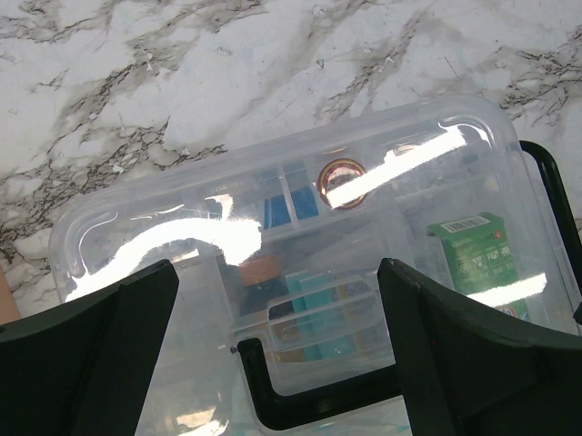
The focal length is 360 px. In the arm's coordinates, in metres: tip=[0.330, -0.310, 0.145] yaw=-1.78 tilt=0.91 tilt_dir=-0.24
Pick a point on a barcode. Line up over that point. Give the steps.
Barcode: at (456, 226)
Going straight down, the gripper lands at: (277, 265)
Gap right in the image: about 0.082 m
Gap up in the image: about 0.016 m
Image right, in the arm's axes = (cos(yaw), sin(yaw)) = (cos(-1.78), sin(-1.78)) = (-0.208, -0.978)
Image up, in the arm's axes = (-sin(yaw), cos(yaw)) = (0.978, -0.208)
Move = gap right * image right + gap up * image up = 0.082 * (-0.208, -0.978) + 0.016 * (0.978, -0.208) = (-0.001, -0.084) m
New position = tip + move = (0.330, -0.310) + (-0.001, -0.084) = (0.329, -0.394) m
Length of the move = sqrt((-0.001)^2 + (-0.084)^2) = 0.084 m
Already lined up (within 0.02 m)? 0.084 >= 0.02, so no
